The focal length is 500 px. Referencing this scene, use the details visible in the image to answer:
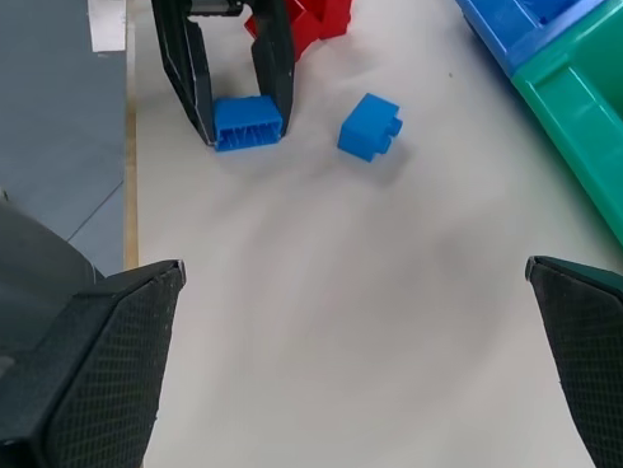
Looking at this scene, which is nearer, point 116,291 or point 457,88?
point 116,291

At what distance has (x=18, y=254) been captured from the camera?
36.9cm

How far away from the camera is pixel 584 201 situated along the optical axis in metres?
0.25

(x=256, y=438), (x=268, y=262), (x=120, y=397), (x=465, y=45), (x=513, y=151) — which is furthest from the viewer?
(x=465, y=45)

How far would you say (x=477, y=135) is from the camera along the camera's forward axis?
27.3 cm

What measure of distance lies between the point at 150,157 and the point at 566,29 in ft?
0.70

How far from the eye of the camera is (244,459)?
163 millimetres

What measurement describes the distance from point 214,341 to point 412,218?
0.11m

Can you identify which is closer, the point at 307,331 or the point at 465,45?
the point at 307,331

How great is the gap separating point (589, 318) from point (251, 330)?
0.13 metres

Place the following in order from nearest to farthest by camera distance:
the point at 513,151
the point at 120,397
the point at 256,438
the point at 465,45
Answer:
1. the point at 120,397
2. the point at 256,438
3. the point at 513,151
4. the point at 465,45

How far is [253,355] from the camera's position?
0.19 meters

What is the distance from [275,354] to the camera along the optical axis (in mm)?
187

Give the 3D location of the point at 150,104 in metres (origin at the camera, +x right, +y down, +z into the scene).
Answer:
(-0.082, -0.066, 0.259)

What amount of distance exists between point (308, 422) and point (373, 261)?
74 millimetres

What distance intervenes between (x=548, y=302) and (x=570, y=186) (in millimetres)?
187

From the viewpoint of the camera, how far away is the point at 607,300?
0.245 feet

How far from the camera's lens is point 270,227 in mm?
223

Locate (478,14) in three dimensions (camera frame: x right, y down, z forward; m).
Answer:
(0.097, -0.128, 0.286)

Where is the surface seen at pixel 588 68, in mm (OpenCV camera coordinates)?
(142, -85, 250)

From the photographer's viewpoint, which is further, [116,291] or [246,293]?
[246,293]

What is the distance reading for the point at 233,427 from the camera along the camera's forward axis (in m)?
0.17

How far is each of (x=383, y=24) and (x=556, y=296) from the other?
11.16 inches
